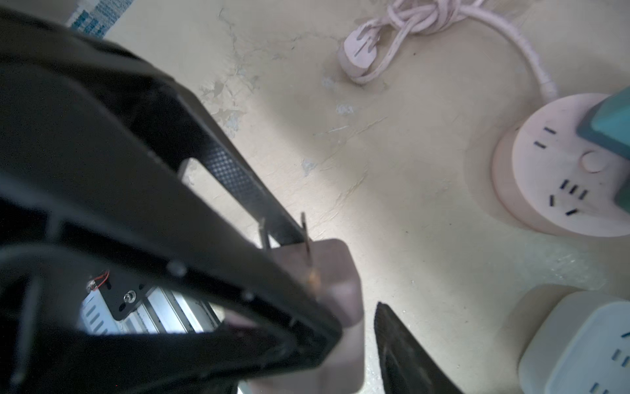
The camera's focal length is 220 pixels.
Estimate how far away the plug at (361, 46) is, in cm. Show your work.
Physical span ≈ 5.5 cm
Edge pixels: (344, 70), (376, 27)
Span in pixels = √((376 - 344)² + (70 - 27)²) = 54 px
Depth = focal length × physical span / span in pixels = 220 × 5.5 / 54 = 22.4 cm
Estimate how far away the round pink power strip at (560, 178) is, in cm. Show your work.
Physical span ≈ 9.7 cm
Edge pixels: (560, 98), (560, 234)
Span in pixels = 234 - 98 = 136 px
Depth = focal length × physical span / span in pixels = 220 × 9.7 / 136 = 15.7 cm
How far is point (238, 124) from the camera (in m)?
0.265
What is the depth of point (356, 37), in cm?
21.2
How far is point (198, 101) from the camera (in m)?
0.072
